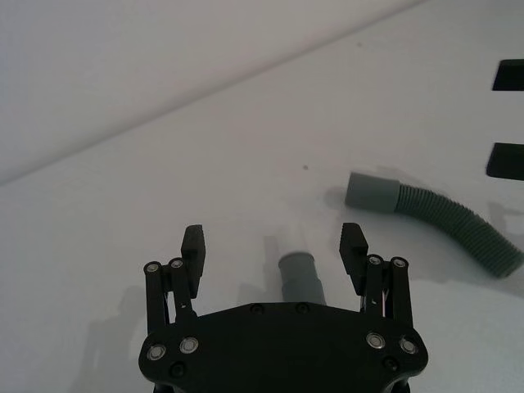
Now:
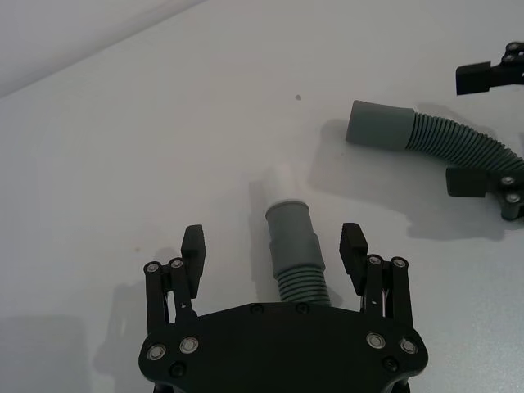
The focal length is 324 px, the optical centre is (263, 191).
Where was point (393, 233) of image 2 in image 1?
hidden
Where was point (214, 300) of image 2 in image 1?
hidden
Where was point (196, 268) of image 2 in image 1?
on the gripper
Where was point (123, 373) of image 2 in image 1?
out of view
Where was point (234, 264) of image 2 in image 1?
hidden
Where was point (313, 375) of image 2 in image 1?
on the gripper
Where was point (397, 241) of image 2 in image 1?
hidden
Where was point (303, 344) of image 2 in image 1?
on the gripper
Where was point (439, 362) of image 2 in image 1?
out of view
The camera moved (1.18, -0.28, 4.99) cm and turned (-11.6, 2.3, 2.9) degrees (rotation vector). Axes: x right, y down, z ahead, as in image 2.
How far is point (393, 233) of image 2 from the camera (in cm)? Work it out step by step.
Same point in image 1: hidden, so can't triangulate
Depth by eye: about 22.1 cm
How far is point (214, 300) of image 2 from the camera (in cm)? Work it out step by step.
Same point in image 1: hidden, so can't triangulate
Depth by eye: about 20.3 cm
